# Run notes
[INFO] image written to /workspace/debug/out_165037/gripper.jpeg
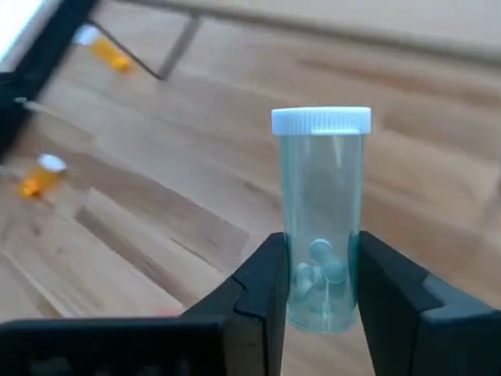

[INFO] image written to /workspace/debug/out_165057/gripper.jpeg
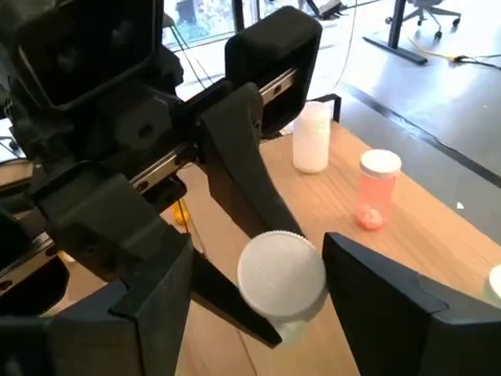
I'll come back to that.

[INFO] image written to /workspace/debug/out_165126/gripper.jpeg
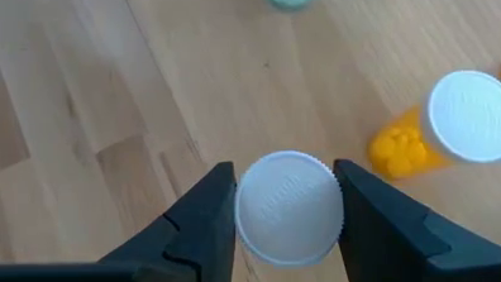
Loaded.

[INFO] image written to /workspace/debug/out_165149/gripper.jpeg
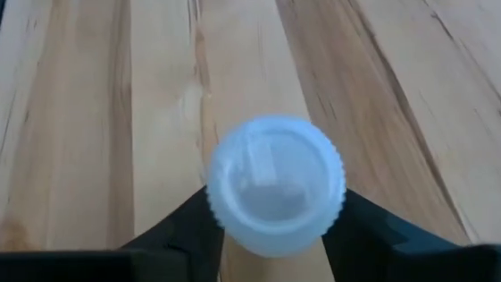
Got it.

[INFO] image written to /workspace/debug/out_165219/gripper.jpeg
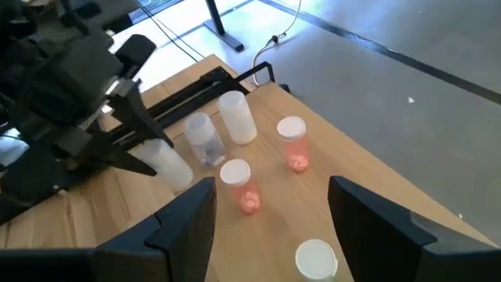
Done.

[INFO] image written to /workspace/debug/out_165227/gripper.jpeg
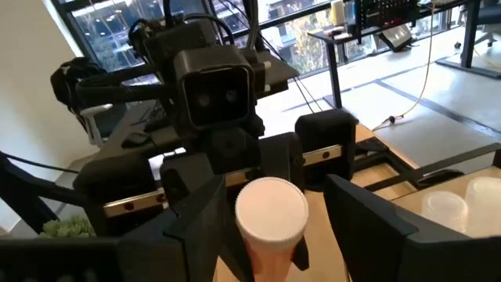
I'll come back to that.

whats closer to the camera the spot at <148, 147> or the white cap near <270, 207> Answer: The white cap near <270, 207>.
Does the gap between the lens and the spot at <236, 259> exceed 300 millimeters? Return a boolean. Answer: false
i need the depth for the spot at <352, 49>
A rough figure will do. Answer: Approximately 3460 millimeters.
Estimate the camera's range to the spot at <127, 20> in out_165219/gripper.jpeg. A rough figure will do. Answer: 864 millimeters or so.
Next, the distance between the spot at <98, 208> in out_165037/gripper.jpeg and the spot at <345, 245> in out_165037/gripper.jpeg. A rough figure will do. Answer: My estimate is 388 millimeters.
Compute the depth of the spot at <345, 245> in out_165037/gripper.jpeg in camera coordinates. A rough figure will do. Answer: 91 millimeters.
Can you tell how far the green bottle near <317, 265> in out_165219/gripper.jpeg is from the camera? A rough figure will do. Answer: Estimated at 187 millimeters.
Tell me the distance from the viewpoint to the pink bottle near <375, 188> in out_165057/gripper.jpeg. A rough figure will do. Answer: 244 millimeters.
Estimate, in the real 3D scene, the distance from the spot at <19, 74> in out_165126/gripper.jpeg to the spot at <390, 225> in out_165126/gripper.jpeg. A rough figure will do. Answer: About 338 millimeters.
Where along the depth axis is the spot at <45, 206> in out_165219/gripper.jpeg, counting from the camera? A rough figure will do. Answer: 579 millimeters or so.
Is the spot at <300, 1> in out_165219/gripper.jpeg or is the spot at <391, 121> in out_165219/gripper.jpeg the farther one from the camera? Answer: Looks like the spot at <300, 1> in out_165219/gripper.jpeg.
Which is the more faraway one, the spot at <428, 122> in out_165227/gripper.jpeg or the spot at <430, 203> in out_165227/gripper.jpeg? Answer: It would be the spot at <428, 122> in out_165227/gripper.jpeg.
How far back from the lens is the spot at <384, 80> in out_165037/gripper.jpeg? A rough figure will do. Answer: It's roughly 306 millimeters from the lens.
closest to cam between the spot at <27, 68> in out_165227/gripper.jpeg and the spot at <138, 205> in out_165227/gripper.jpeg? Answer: Should be the spot at <138, 205> in out_165227/gripper.jpeg.
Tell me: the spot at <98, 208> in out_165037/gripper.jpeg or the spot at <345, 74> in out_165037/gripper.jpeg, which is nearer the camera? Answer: The spot at <345, 74> in out_165037/gripper.jpeg, it seems.
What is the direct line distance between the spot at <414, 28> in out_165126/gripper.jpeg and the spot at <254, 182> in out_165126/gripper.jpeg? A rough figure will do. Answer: About 136 millimeters, straight-line.
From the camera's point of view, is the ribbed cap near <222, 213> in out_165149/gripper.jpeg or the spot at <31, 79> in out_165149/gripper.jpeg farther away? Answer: Farther: the spot at <31, 79> in out_165149/gripper.jpeg
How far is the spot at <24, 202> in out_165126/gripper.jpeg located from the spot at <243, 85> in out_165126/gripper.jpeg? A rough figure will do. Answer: About 221 millimeters, straight-line.
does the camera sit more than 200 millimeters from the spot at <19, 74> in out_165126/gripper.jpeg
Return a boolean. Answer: true
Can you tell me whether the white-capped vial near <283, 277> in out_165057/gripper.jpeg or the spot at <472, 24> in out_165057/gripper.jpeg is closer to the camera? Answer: Looks like the white-capped vial near <283, 277> in out_165057/gripper.jpeg.
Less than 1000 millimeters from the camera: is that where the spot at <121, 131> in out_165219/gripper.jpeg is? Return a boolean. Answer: true
